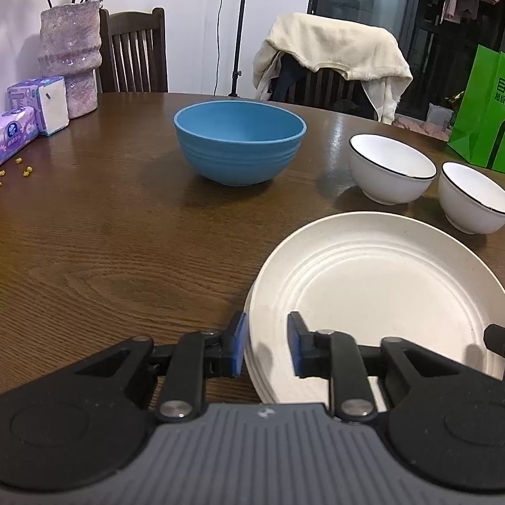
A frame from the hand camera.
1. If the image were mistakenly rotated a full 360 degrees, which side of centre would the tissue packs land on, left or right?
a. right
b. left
b. left
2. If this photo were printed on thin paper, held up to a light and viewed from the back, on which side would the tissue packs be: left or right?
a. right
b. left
a. right
